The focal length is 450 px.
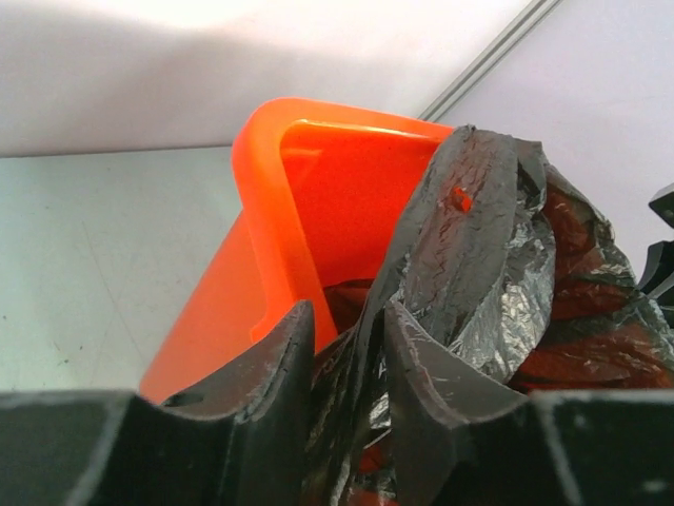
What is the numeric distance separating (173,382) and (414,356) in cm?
35.1

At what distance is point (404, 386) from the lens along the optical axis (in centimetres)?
8.8

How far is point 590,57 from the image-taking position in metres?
0.763

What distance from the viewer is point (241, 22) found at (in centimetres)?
52.2

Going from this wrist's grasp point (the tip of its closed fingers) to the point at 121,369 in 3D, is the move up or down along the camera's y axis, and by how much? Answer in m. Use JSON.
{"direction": "down", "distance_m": 0.105}

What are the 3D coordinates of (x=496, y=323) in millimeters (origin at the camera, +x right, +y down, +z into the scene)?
(79, 35, 220)

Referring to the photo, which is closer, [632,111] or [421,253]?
[421,253]

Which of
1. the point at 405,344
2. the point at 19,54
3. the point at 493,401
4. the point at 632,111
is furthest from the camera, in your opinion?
the point at 632,111

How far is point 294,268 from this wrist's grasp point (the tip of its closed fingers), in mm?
52

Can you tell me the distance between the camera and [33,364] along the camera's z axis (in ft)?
1.461

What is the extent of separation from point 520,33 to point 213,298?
793 millimetres

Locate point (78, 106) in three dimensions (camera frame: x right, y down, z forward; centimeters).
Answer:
(-29.0, -16.4, 51.6)

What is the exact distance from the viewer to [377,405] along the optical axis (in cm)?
14.2

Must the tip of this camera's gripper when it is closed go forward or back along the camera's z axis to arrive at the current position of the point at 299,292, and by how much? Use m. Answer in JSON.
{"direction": "forward", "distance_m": 0.042}

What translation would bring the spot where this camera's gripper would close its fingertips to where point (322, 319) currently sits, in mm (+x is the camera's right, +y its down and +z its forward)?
(-10, 10, 41)

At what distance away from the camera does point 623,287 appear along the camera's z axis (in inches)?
13.09

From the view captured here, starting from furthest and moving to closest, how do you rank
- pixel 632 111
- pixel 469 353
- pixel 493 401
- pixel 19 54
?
1. pixel 632 111
2. pixel 19 54
3. pixel 469 353
4. pixel 493 401

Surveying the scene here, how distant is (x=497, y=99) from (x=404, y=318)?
88.9cm

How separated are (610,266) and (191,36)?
1.565 feet

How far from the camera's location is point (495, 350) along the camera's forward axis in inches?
8.80

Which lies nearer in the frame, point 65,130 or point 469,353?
point 469,353

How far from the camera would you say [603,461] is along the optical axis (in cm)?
3.0

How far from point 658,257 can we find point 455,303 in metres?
0.372

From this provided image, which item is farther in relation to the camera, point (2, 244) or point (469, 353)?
point (2, 244)

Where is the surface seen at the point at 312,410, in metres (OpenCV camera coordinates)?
(-0.007, 0.048, 0.136)

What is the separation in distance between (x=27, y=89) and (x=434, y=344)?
0.528 meters

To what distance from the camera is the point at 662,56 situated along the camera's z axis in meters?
0.691
